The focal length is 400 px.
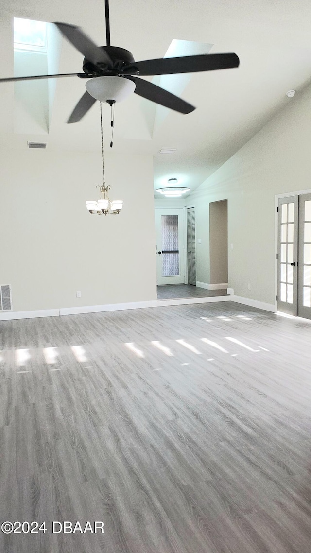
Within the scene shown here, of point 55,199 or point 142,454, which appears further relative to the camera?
point 55,199

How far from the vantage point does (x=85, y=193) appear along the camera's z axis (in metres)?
7.51

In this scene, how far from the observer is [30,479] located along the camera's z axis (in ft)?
7.52

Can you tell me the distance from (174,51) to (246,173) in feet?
9.65

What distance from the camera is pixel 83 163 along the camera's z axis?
294 inches

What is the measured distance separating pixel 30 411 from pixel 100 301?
4587 millimetres

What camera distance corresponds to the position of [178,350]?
487cm

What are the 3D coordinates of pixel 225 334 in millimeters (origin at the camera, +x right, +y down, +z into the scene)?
(987, 815, 5633)

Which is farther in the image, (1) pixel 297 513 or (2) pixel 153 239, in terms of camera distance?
(2) pixel 153 239

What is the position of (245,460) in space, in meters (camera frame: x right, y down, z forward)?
(0.55, 1.12, 2.43)

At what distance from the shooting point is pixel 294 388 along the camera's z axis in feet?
11.7

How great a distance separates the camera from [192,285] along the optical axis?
11.0 meters

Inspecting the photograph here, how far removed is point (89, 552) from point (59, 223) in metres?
6.23

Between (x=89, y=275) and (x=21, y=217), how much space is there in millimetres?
1629

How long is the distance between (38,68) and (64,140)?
1223 mm

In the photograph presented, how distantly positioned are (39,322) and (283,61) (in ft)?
17.9

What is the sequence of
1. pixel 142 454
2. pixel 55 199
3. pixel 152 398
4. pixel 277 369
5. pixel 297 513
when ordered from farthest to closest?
pixel 55 199 → pixel 277 369 → pixel 152 398 → pixel 142 454 → pixel 297 513

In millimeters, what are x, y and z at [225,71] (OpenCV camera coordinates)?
(973, -2859, 5555)

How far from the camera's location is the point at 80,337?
5660mm

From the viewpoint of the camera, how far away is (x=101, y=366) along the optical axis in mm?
4320

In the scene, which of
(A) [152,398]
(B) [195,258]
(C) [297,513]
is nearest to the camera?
(C) [297,513]

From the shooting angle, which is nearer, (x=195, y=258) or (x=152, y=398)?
(x=152, y=398)

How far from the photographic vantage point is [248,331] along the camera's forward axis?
227 inches
